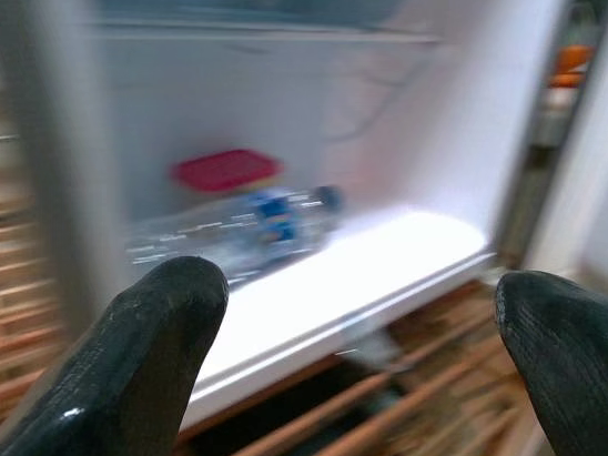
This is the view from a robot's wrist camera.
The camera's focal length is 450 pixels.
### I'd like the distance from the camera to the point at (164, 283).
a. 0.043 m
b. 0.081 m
b

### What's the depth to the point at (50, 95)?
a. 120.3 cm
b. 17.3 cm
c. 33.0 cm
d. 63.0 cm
b

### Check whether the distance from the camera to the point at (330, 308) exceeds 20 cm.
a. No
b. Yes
b

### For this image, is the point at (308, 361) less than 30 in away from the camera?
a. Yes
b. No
a

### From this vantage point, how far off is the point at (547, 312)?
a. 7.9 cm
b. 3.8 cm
a

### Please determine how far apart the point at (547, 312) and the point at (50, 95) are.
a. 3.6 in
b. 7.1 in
b

